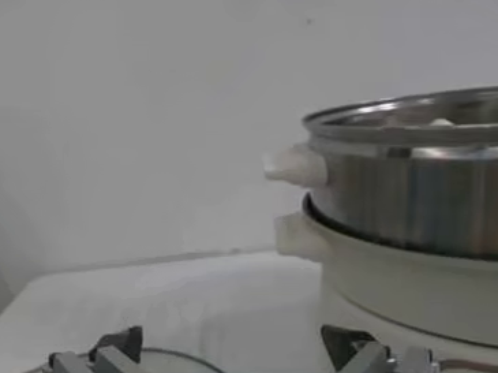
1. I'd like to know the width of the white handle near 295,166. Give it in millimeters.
45
